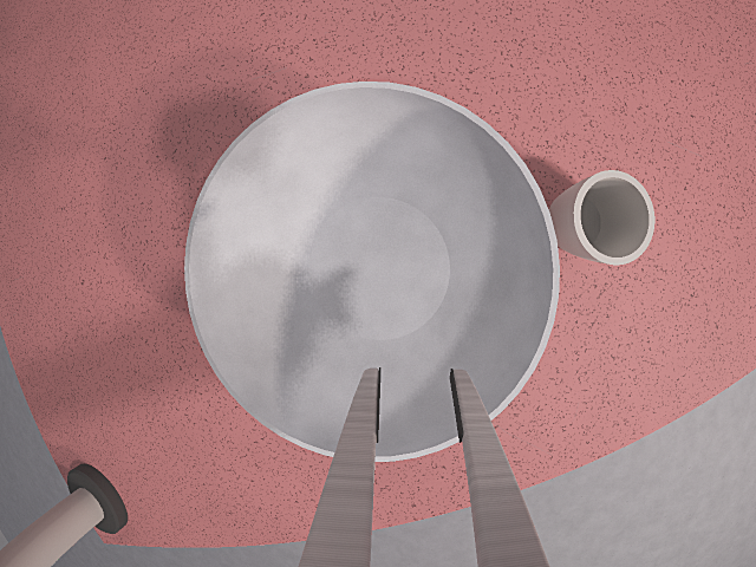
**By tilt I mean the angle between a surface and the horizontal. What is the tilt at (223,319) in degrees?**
70°

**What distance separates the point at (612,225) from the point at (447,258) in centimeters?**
10.3 centimetres

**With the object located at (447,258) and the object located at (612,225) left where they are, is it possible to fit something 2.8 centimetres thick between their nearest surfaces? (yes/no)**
no

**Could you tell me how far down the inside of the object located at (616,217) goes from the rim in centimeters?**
5.8 centimetres

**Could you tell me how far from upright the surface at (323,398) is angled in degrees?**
34°

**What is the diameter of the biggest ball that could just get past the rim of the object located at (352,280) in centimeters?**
18.0 centimetres

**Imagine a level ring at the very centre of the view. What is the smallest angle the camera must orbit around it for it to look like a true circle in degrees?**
12°

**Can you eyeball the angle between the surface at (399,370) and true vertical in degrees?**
50°

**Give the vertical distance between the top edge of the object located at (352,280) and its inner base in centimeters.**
6.5 centimetres

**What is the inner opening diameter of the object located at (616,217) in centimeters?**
3.8 centimetres

